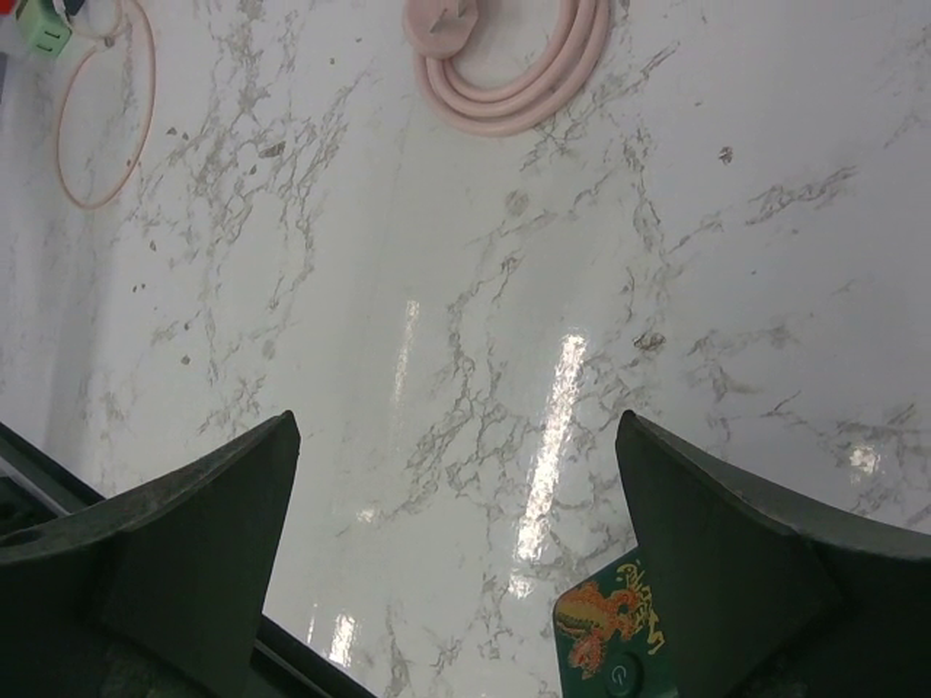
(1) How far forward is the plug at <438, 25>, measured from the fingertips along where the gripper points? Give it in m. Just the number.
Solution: 0.22
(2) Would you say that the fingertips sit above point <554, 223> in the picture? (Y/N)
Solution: N.
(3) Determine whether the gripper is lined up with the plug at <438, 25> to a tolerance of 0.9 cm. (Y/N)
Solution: N.
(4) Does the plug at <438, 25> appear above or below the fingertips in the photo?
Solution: Above.
